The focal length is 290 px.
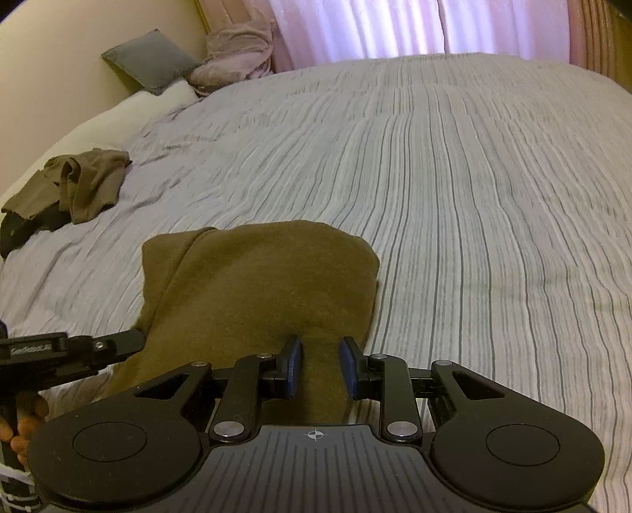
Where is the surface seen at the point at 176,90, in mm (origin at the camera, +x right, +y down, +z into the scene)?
(-713, -918, 1151)

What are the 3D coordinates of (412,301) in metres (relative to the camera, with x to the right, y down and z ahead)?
(0.081, 0.024, 0.244)

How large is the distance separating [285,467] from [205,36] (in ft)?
7.469

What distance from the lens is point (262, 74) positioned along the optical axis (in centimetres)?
140.1

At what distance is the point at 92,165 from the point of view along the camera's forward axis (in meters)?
0.485

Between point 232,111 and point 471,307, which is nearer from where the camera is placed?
point 471,307

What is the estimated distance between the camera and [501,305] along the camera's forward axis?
0.713 ft

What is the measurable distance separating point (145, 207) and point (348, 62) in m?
1.034

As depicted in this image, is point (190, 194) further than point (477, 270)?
Yes

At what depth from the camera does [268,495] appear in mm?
42

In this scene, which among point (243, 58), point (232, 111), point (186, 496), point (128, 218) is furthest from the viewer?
point (243, 58)

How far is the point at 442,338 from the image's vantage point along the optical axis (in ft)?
0.697

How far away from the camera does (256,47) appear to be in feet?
4.387

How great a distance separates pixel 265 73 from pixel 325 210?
153.7 centimetres

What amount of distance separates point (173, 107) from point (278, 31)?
0.840 metres

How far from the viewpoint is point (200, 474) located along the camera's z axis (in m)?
0.045

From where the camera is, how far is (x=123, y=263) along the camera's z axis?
0.402m

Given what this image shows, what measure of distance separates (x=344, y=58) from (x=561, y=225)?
5.609 ft

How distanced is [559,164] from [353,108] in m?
0.470

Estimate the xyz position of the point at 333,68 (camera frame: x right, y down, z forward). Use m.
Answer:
(0.064, -0.832, 0.988)

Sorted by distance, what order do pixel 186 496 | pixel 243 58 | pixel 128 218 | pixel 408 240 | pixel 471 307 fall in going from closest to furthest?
pixel 186 496
pixel 471 307
pixel 408 240
pixel 128 218
pixel 243 58

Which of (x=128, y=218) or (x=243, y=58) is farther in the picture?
(x=243, y=58)

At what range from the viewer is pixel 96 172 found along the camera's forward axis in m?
0.500
